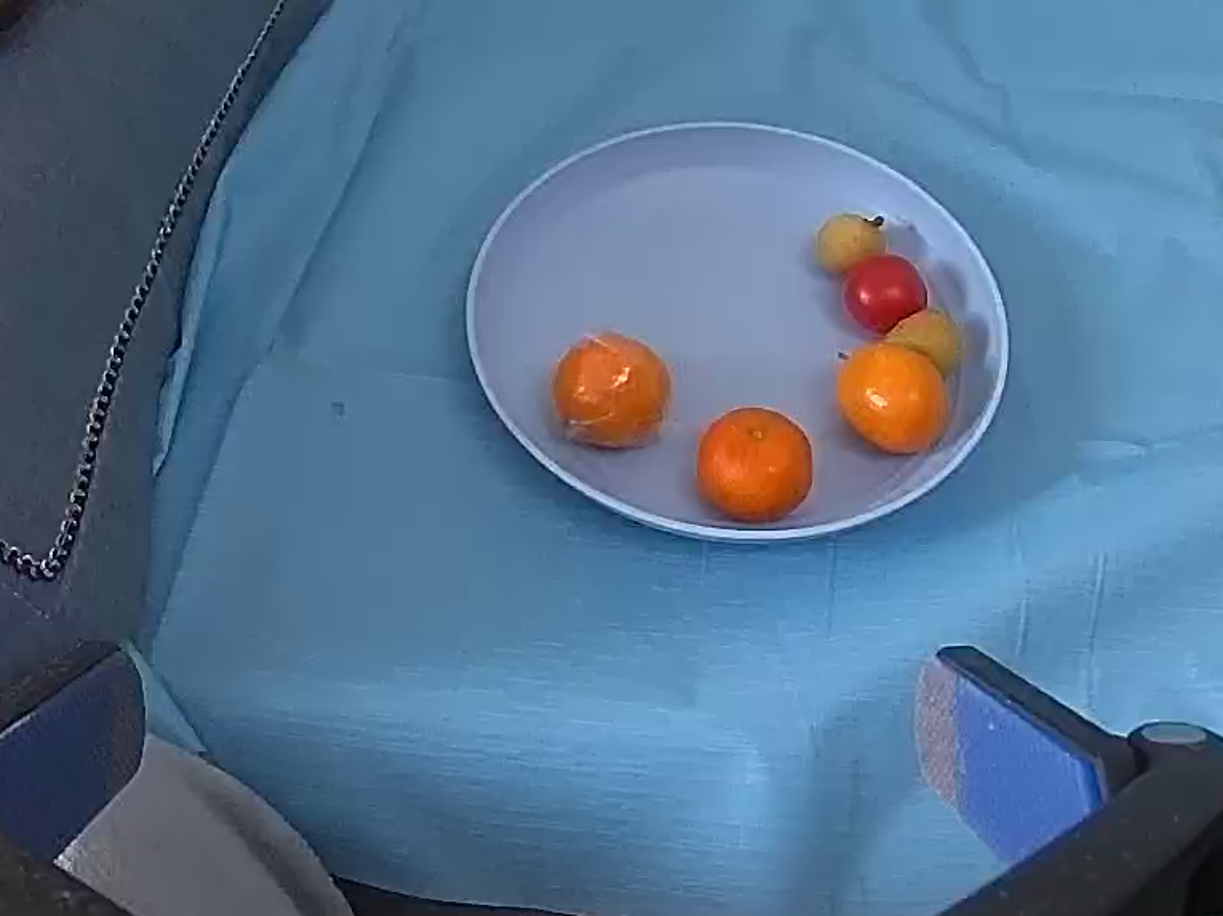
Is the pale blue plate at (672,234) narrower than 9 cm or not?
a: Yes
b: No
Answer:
b
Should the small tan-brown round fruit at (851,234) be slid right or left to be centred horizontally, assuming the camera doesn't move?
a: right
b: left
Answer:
b
